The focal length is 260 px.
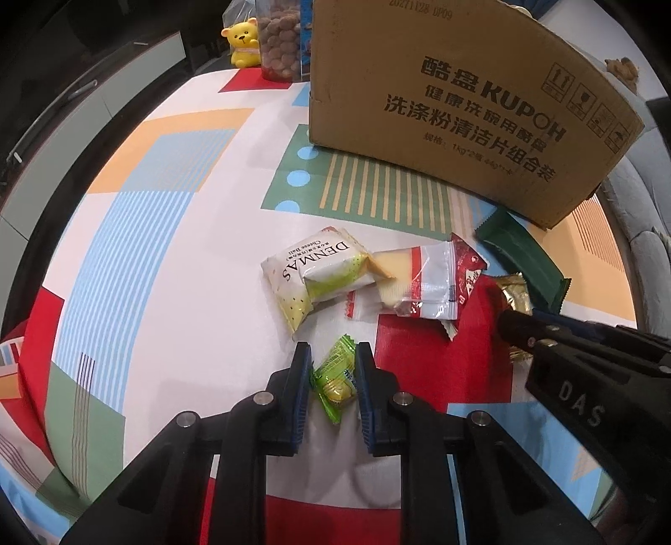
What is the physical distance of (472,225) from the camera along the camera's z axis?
0.171 m

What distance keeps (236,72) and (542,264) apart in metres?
0.439

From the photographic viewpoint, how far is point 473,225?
0.171 m

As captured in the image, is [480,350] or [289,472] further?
[480,350]

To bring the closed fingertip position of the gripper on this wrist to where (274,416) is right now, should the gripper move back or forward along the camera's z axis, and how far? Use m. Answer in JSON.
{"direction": "back", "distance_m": 0.059}

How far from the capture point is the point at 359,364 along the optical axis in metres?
0.099

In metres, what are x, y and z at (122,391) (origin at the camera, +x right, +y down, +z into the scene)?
(-0.134, 0.068, 0.113)

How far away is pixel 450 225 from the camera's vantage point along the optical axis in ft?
0.555

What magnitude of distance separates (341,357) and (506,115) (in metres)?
0.174

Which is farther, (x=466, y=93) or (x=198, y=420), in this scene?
(x=466, y=93)

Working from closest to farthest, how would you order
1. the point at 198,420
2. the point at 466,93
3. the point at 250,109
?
1. the point at 198,420
2. the point at 466,93
3. the point at 250,109

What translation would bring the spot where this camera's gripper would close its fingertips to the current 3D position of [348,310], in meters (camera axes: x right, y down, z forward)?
(0.009, -0.021, 0.011)

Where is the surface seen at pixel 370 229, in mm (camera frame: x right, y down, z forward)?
(25, -36, 163)

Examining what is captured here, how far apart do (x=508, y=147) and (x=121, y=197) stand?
318 mm

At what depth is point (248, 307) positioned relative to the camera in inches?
5.50

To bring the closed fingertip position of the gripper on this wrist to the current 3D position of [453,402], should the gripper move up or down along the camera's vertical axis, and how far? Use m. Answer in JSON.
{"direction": "down", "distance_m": 0.032}

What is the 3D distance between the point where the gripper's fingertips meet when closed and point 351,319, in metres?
0.021

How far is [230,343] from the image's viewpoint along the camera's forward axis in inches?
5.19

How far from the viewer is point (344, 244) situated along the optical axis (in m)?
0.126

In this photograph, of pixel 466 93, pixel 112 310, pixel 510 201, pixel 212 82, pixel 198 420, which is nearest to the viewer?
pixel 198 420

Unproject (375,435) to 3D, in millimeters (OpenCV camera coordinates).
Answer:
(12, 43, 64)

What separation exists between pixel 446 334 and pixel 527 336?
0.050m

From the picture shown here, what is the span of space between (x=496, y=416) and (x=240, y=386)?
0.152 metres

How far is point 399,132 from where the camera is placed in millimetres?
151

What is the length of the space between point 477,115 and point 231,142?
198 millimetres

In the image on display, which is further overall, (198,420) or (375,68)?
(375,68)

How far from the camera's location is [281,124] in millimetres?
205
